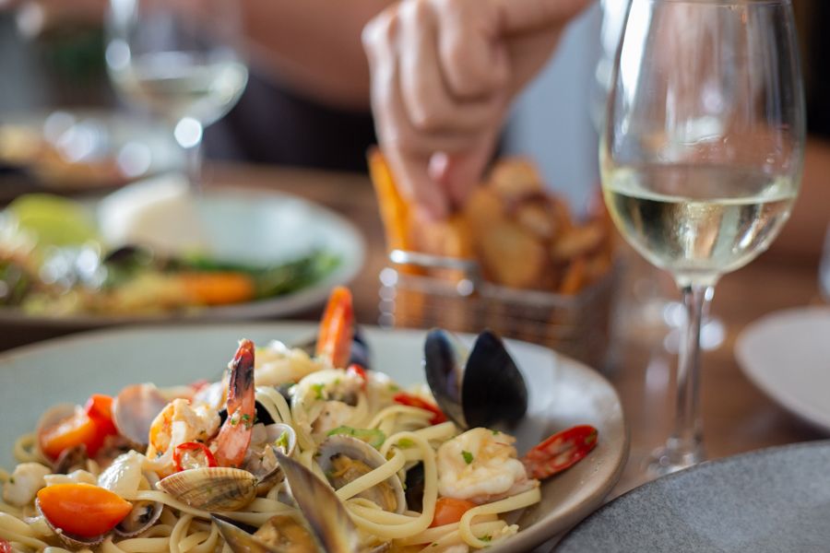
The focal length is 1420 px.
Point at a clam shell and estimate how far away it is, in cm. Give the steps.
Location: (211, 488)
Edges: (156, 485), (255, 489)
Size in the image = sqrt((255 - 156)^2 + (489 - 485)^2) = 99 px
True size ≈ 3.5 cm
Depth = focal length * true size / size in the image = 1420 * 3.5 / 99 = 50.2 cm
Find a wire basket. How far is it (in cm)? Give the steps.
Location: (495, 305)
Edges: (381, 283), (610, 327)
Size in the image = sqrt((610 - 381)^2 + (327 - 283)^2) = 233 px
True size ≈ 11.2 cm
Depth = focal length * true size / size in the image = 1420 * 11.2 / 233 = 68.3 cm
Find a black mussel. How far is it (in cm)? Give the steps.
Location: (474, 380)
Edges: (426, 341), (522, 417)
Size in the image = sqrt((522 - 426)^2 + (417 - 341)^2) = 122 px
True size ≈ 4.7 cm
Depth = focal length * true size / size in the image = 1420 * 4.7 / 122 = 54.7 cm
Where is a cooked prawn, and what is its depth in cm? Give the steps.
Location: (238, 409)
Edges: (230, 465), (248, 340)
Size in the image = sqrt((248 - 230)^2 + (465 - 340)^2) = 126 px
True size ≈ 4.5 cm
Depth = focal length * true size / size in the image = 1420 * 4.5 / 126 = 50.7 cm
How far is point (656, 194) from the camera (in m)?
0.543
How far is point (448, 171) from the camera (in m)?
0.719
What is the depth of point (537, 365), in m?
0.594
